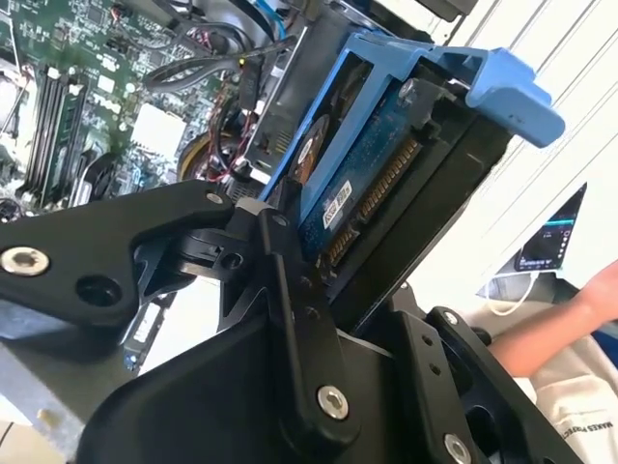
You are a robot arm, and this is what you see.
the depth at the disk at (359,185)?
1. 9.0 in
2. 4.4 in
2.

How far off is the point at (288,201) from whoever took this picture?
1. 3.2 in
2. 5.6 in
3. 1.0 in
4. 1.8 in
2.

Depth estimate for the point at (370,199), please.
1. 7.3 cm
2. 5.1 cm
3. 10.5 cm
3.

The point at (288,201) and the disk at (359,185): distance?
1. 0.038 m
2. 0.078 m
1.

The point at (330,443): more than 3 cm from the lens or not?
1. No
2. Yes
2.

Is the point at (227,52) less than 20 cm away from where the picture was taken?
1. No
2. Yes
1.

